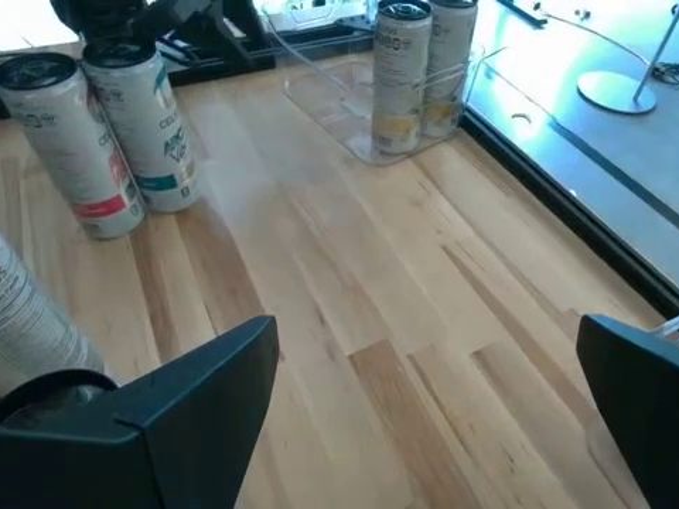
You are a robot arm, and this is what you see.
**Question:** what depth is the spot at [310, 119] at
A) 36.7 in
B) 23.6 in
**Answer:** B

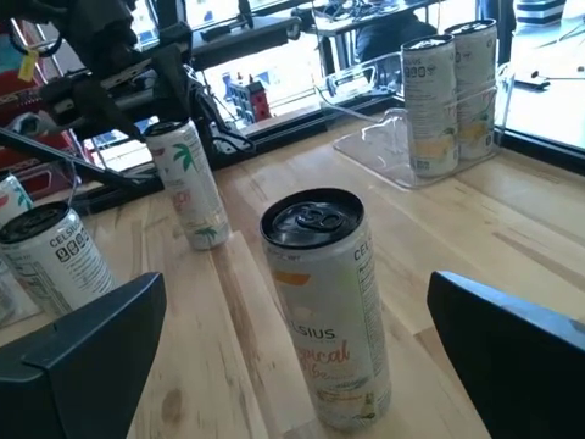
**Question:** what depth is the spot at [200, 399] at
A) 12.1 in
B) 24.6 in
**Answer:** A

